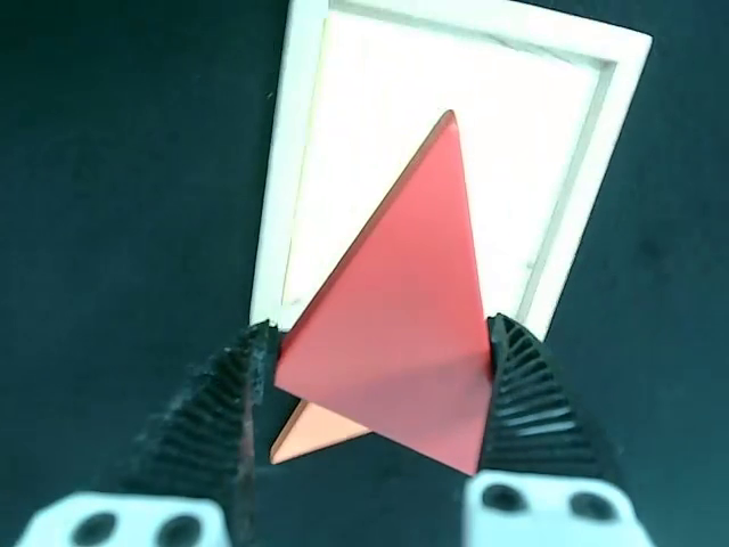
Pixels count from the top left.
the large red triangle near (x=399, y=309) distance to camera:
11.9 cm
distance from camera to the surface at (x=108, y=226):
17.2 cm
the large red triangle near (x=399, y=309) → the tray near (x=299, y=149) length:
7.8 cm
